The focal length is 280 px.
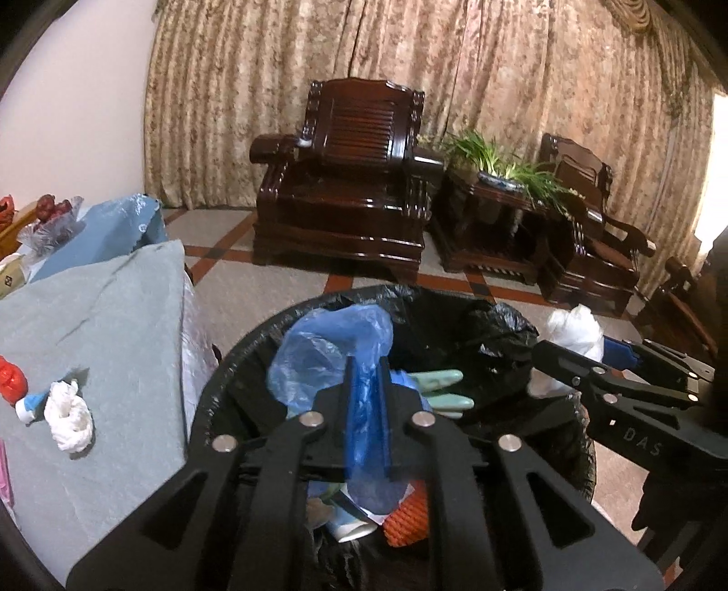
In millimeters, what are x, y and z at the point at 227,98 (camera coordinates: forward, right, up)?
(1461, -1012, 1461)

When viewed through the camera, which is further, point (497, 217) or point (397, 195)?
point (497, 217)

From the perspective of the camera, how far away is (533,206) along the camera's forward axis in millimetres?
1244

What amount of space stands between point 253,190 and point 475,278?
66.81 inches

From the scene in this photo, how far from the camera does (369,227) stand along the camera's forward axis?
118.6cm

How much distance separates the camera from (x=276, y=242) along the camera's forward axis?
124.2cm

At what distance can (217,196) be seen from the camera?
189.6cm

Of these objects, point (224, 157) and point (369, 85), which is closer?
point (369, 85)

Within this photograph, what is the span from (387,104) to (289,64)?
762 mm

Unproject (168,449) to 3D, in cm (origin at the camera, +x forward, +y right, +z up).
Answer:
(14.1, -14.2, -10.8)

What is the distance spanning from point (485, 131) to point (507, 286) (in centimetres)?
105.0

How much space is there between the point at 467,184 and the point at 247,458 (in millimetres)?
1456

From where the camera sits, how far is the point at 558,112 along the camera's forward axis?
4.380 feet

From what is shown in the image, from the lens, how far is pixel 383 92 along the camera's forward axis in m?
1.363

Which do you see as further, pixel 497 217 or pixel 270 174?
pixel 497 217

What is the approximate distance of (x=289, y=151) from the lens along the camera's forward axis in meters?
1.144

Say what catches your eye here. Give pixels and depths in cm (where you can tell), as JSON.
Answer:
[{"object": "small red bag", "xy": [12, 384]}, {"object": "black-lined bin", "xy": [455, 308], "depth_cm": 31.2}, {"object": "grey tabletop", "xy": [114, 318]}]

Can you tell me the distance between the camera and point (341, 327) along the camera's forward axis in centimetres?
13.2
